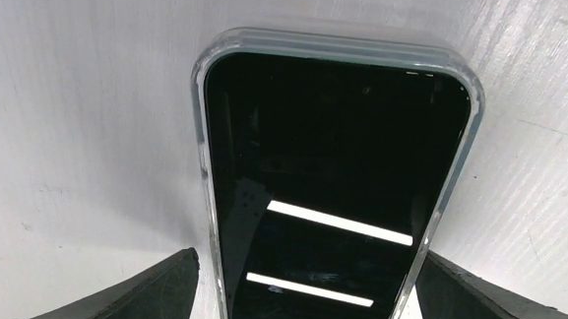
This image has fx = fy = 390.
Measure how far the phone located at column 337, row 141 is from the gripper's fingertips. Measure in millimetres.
The distance separating the phone located at column 337, row 141 from the fingertips is 59 mm.
